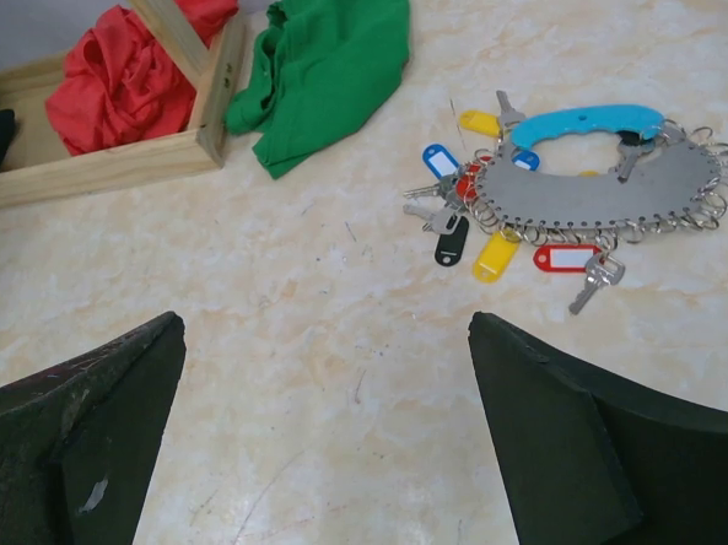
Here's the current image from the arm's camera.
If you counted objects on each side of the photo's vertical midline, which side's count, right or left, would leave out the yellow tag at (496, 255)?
left
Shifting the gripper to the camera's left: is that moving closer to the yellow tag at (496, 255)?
no
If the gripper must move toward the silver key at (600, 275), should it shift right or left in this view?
right
